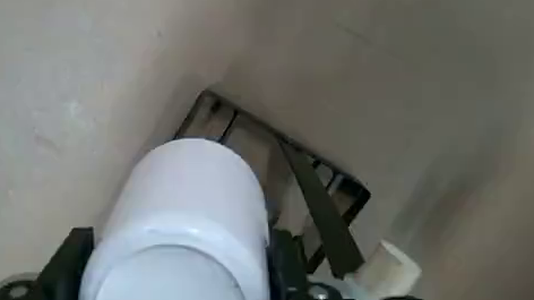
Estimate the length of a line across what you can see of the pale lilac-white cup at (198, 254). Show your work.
Physical size ≈ 5.3 cm
Edges: (92, 254), (266, 254)
Size in pixels = 266 - 92 = 174 px
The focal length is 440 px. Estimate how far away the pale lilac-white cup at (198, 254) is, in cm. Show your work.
Distance from the camera = focal length * physical size / size in pixels = 440 * 5.3 / 174 = 13.4 cm
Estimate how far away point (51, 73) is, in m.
0.295
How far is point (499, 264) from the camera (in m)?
0.311
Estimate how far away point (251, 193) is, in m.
0.168
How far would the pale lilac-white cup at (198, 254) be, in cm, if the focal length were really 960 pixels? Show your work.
Distance from the camera = focal length * physical size / size in pixels = 960 * 5.3 / 174 = 29.2 cm
